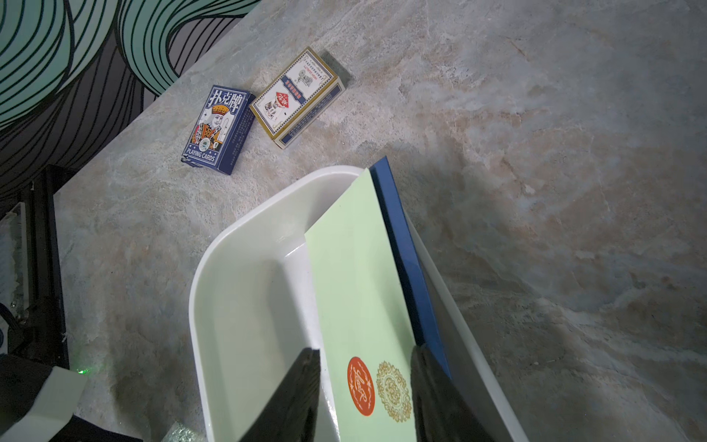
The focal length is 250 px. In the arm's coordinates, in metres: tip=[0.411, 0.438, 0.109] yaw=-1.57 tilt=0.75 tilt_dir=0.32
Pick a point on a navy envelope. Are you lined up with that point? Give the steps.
Navy envelope: at (402, 244)
Going straight down, the gripper lands at: (379, 342)
Error right in the picture ≈ 0.015 m
Error up in the picture ≈ 0.043 m
Picture right, in the arm's axes = (cos(yaw), sin(yaw)) = (cos(-1.57), sin(-1.57)) = (0.001, -1.000)
Picture up, in the arm's axes = (-sin(yaw), cos(yaw)) = (1.000, 0.001)
Move = error right × picture right + error up × picture up = 0.015 × (0.001, -1.000) + 0.043 × (1.000, 0.001) = (0.043, -0.015) m
Goal = tip + move = (0.411, 0.438) + (0.043, -0.015) = (0.454, 0.423) m
Distance to move = √(0.043² + (-0.015)²) = 0.046 m
Lined up (within 0.02 m)? 0.046 ≥ 0.02, so no
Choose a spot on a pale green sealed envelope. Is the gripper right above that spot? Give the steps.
Pale green sealed envelope: at (359, 298)
Going straight down, the gripper lands at: (379, 342)
Error right in the picture ≈ -0.014 m
Error up in the picture ≈ 0.019 m
Picture right, in the arm's axes = (cos(yaw), sin(yaw)) = (cos(-1.57), sin(-1.57)) = (0.001, -1.000)
Picture up, in the arm's axes = (-sin(yaw), cos(yaw)) = (1.000, 0.001)
Move = error right × picture right + error up × picture up = -0.014 × (0.001, -1.000) + 0.019 × (1.000, 0.001) = (0.019, 0.014) m
Goal = tip + move = (0.411, 0.438) + (0.019, 0.014) = (0.430, 0.452) m
Distance to move = √(0.019² + 0.014²) = 0.024 m
Lined up (within 0.02 m)? 0.024 ≥ 0.02, so no
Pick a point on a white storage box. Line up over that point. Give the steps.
White storage box: at (244, 290)
Going straight down, the gripper lands at: (379, 342)
Error right in the picture ≈ -0.129 m
Error up in the picture ≈ 0.021 m
Picture right, in the arm's axes = (cos(yaw), sin(yaw)) = (cos(-1.57), sin(-1.57)) = (0.001, -1.000)
Picture up, in the arm's axes = (-sin(yaw), cos(yaw)) = (1.000, 0.001)
Move = error right × picture right + error up × picture up = -0.129 × (0.001, -1.000) + 0.021 × (1.000, 0.001) = (0.021, 0.129) m
Goal = tip + move = (0.411, 0.438) + (0.021, 0.129) = (0.432, 0.567) m
Distance to move = √(0.021² + 0.129²) = 0.131 m
Lined up to begin with (within 0.02 m)? 0.131 ≥ 0.02, so no
